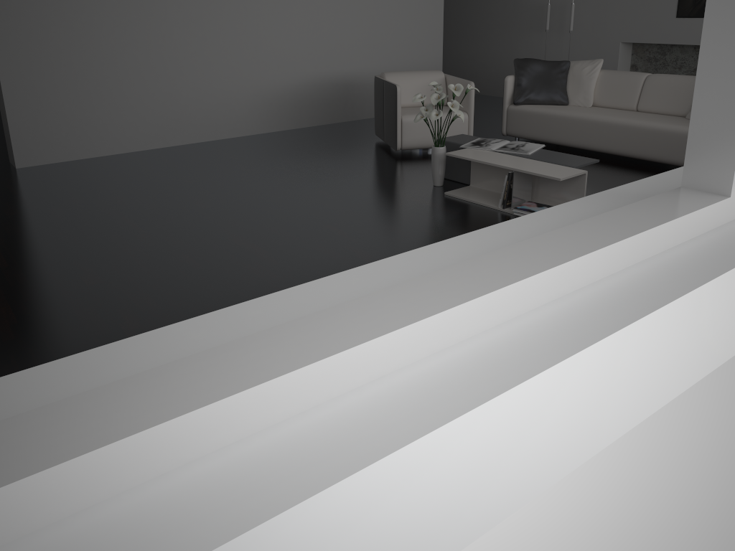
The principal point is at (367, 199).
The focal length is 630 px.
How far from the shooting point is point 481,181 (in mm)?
4750

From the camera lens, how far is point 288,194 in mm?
4729

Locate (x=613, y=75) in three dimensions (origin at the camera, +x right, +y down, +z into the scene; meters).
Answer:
(2.38, -1.20, 6.11)

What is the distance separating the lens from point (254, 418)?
72 cm

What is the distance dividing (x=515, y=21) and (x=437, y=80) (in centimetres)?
336

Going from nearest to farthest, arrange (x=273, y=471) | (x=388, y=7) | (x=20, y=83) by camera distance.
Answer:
(x=273, y=471) → (x=20, y=83) → (x=388, y=7)

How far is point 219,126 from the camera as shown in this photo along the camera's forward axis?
672 cm

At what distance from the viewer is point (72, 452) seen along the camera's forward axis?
0.61m

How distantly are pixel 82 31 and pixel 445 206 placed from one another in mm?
3722

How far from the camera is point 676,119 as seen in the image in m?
5.43

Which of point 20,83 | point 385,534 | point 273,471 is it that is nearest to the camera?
point 273,471

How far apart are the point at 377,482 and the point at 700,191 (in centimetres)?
96

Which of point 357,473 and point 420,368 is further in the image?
point 357,473

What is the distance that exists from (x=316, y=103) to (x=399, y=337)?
6.71 meters

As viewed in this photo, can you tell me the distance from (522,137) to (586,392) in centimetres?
469

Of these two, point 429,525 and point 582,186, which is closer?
point 429,525

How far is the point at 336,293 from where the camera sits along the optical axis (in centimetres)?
108

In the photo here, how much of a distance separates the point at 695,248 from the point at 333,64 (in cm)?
647

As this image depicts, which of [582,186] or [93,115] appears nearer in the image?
[582,186]

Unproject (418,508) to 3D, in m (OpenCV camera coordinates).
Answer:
(0.12, 0.72, 1.47)

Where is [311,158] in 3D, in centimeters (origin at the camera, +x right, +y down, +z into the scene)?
(-52, -38, 584)

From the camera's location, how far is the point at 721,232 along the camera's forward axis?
1.34 metres

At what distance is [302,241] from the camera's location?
3781 mm
